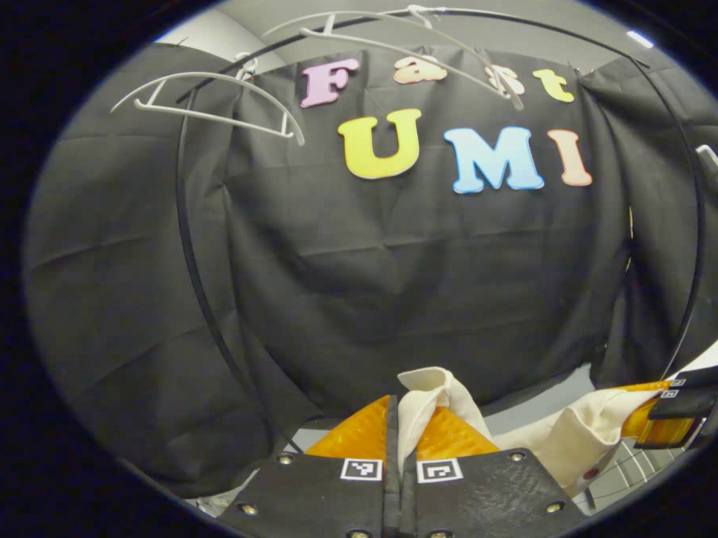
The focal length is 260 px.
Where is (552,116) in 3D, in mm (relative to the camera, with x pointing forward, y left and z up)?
(585, -698, 670)

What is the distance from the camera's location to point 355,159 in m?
0.824

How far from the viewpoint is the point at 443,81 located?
72.3 cm

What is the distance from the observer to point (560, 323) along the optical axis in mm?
724

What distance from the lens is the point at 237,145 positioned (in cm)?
91.8

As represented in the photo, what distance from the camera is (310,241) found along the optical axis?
0.856m

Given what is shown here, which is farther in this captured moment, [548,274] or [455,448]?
[548,274]

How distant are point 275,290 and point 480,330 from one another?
0.756 m

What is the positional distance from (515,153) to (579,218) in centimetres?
35.2

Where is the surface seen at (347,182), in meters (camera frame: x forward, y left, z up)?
(0.826, 0.047, 0.332)

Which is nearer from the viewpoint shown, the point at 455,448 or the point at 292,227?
the point at 455,448

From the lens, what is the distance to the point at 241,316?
982 mm

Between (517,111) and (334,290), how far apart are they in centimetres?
102.6

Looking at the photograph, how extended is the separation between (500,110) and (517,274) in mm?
706

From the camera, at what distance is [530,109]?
0.617m

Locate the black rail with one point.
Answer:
(197, 289)

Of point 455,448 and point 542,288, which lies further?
point 542,288

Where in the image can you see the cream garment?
(576, 440)

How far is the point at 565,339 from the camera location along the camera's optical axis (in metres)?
0.713
